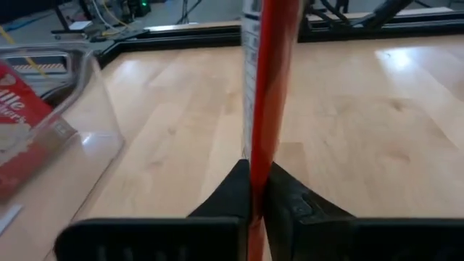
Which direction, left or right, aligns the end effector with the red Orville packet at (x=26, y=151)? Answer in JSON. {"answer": "left"}
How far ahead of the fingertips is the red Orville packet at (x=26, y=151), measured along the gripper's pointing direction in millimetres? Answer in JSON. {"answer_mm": 113}
